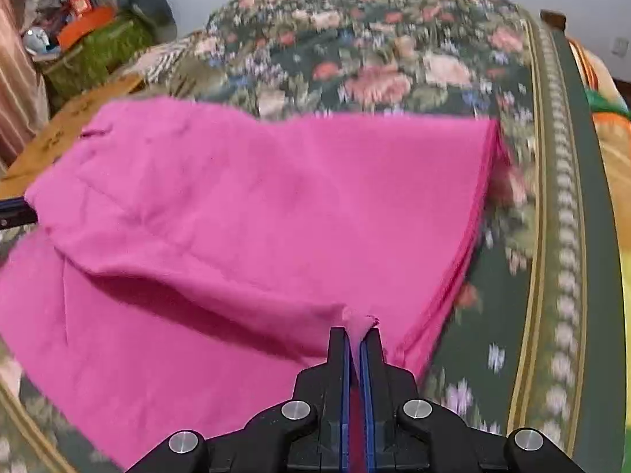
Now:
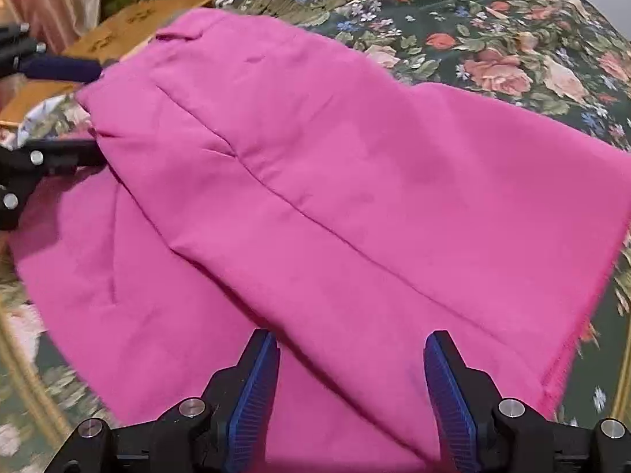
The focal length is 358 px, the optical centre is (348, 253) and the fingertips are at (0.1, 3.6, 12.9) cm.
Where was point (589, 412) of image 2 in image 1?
[483, 374]
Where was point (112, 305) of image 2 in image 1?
[66, 347]
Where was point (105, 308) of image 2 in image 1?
[61, 350]
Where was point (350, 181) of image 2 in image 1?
[231, 218]
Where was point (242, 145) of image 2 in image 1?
[144, 212]
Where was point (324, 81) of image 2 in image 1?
[205, 142]
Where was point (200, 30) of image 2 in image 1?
[110, 123]
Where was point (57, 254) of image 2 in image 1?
[26, 321]
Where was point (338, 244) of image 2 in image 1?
[221, 273]
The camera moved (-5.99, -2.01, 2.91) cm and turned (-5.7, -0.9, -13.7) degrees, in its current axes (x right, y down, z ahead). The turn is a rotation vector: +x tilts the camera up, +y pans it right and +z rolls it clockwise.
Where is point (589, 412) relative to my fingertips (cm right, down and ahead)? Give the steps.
In image 1: (483, 374)
Lens distortion: too large to triangulate
Estimated depth ≈ 12.7 cm
Right of the camera ≈ 11.3 cm
Down from the camera ≈ 7.5 cm
From the fingertips = (right, down, depth) − fingertips = (11.3, 7.5, 12.7) − (0.1, 3.6, 12.9) = (11.2, 3.9, -0.2) cm
Between the fingers? no
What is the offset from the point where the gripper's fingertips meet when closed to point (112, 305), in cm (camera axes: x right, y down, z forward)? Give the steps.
In image 1: (66, 347)
Lens distortion: significant, but it mostly cancels in the depth
With the camera's turn undone = (66, 347) rotated by (5.7, 0.9, 13.7) degrees = (68, 243)
Shift in y = 243 − 305 = -62 px
Pixels from centre = 243 − 253 = -10 px
Depth = (focal length × move down − pixels from centre × move ahead) ÷ shift = (358 × (-2.01) − (-10) × 2.91) ÷ (-62) = (-719.58 − (-29.1)) ÷ (-62) = -690.48 ÷ (-62) = 11.1 cm
Right of the camera ≈ -8.7 cm
Down from the camera ≈ 1.9 cm
From the fingertips = (right, down, depth) − fingertips = (-8.7, 1.9, 11.1) − (0.1, 3.6, 12.9) = (-8.8, -1.7, -1.8) cm
Between the fingers? no
